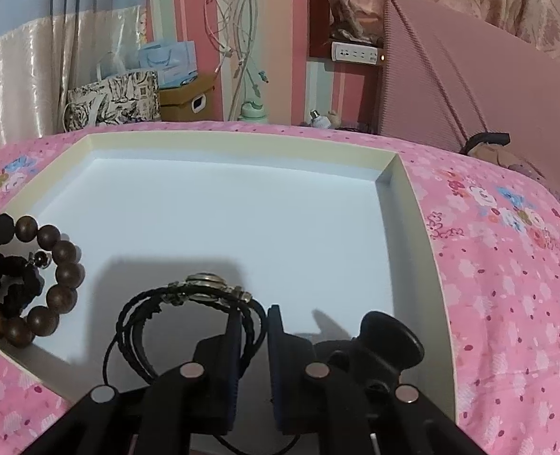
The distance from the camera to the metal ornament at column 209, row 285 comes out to 0.126m.
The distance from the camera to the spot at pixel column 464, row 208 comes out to 0.228m.
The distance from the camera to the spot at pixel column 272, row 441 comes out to 0.103m.
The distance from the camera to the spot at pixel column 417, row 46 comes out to 0.669m.
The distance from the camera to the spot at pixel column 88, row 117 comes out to 0.555m.
